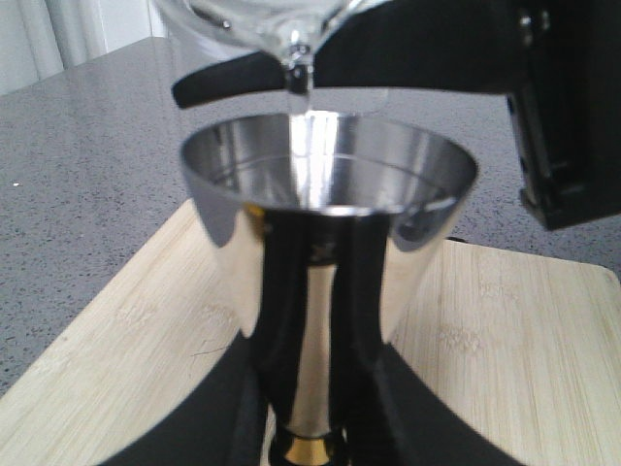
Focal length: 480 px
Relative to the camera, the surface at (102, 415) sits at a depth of 0.198 metres.
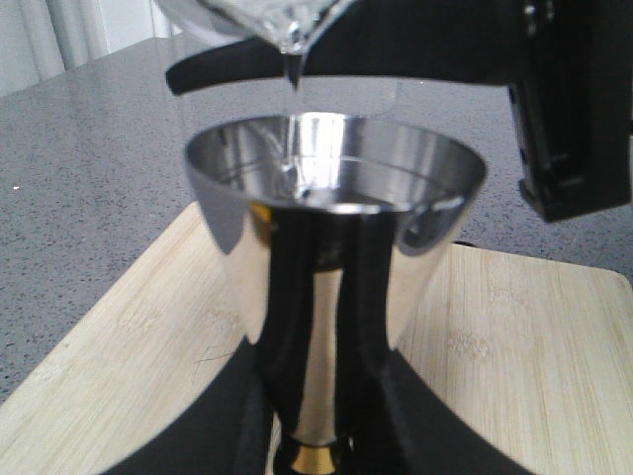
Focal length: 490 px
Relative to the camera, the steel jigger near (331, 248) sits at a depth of 0.065 metres.
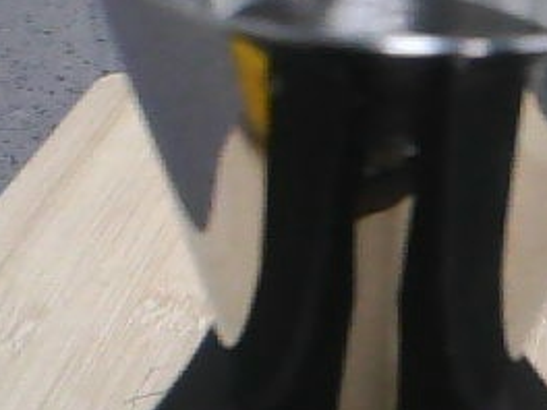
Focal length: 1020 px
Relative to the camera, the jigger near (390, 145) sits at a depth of 0.061 metres.
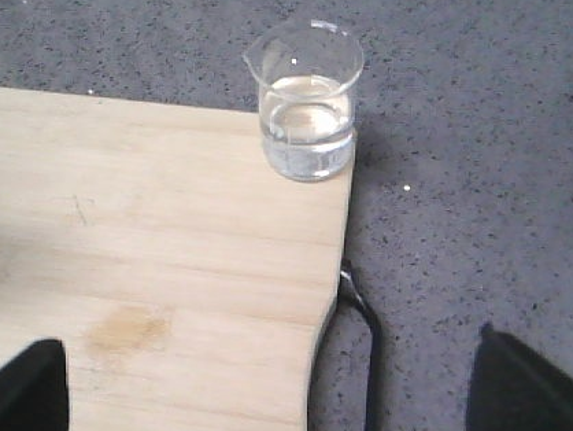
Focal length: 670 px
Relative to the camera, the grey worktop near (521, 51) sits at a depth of 0.398 metres.
